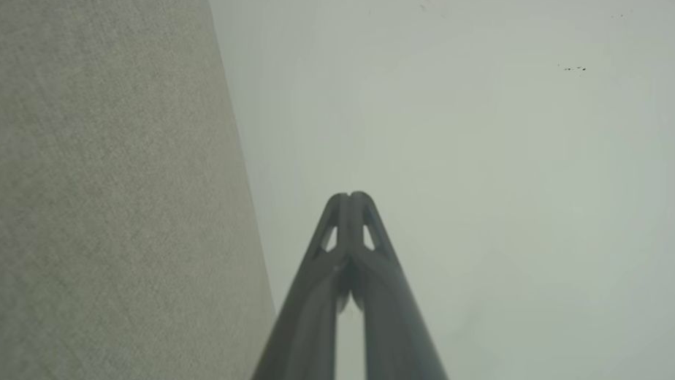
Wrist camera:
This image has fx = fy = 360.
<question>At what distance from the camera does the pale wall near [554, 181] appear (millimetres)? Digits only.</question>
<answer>701</answer>
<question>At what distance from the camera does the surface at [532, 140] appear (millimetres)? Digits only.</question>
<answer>647</answer>
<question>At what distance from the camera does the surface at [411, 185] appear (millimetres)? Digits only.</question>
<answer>716</answer>
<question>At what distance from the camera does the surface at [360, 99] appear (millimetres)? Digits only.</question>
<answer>609</answer>
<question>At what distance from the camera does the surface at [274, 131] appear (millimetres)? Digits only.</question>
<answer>647</answer>
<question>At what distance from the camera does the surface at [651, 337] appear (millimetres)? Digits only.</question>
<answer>912</answer>
